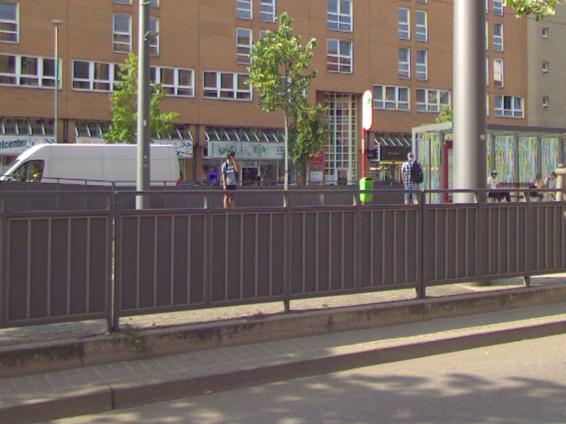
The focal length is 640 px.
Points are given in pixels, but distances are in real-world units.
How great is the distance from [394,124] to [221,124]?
43.2 ft

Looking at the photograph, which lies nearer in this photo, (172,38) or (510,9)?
(510,9)

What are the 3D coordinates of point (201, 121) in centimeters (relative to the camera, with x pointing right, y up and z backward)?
(-500, 534, -3895)

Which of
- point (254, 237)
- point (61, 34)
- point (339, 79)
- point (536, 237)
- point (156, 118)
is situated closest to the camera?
point (254, 237)

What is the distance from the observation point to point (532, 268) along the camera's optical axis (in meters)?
6.71

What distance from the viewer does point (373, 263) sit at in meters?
5.74

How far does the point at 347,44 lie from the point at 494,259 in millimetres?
39070

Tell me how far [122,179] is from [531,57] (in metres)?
42.5

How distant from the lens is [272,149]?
40.7 meters

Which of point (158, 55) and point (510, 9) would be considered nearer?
point (510, 9)

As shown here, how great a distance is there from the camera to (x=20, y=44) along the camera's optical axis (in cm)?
3364

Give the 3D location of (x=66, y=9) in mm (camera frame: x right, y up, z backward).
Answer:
(-12022, 10766, -34633)

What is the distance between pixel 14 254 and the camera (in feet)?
13.9

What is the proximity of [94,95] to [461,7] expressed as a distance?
32045mm

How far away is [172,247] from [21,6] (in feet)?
110

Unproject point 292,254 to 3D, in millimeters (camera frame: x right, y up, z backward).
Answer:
(79, -330, -5276)

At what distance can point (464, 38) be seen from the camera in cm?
652

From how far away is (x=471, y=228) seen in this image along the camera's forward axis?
20.9 feet

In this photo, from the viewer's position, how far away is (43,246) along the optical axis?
4.29m

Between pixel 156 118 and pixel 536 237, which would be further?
pixel 156 118

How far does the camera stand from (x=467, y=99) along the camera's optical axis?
6.59 metres

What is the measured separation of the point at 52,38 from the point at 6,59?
5.06 m

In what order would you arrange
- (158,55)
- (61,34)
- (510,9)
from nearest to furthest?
(510,9)
(61,34)
(158,55)
